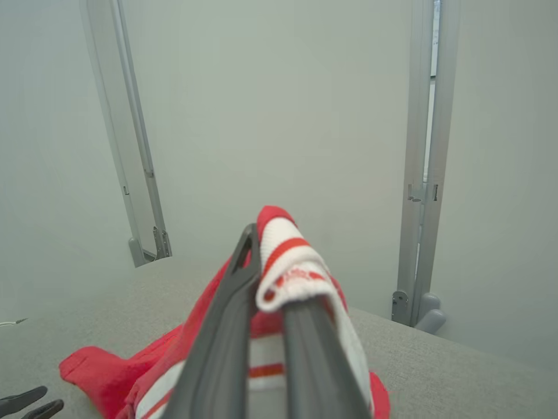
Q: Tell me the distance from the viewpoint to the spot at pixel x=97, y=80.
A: Maybe 96.7 centimetres.
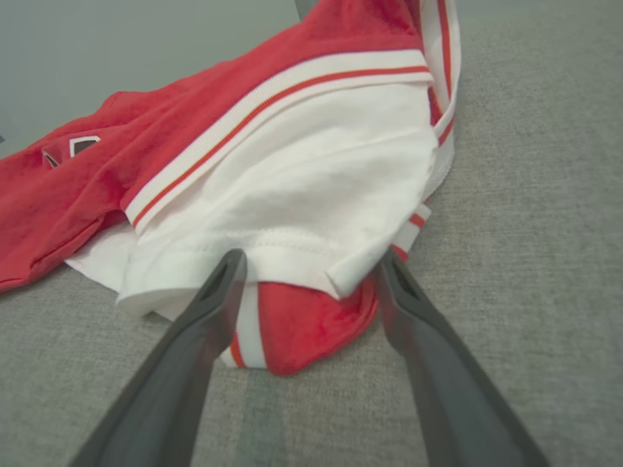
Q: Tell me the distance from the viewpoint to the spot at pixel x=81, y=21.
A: Maybe 59.6 centimetres.
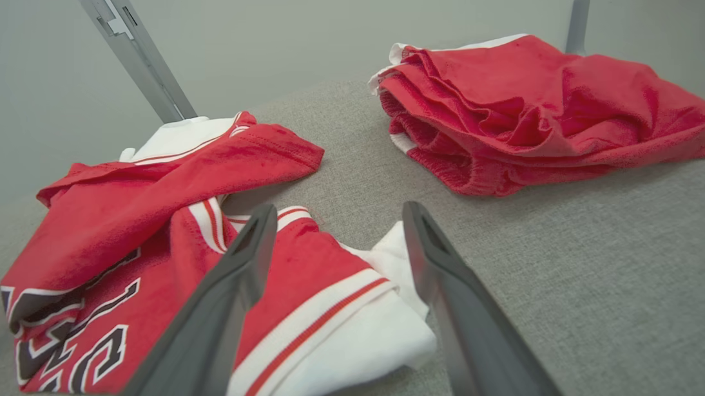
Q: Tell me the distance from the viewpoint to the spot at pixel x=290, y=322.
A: Maybe 12.5 centimetres.
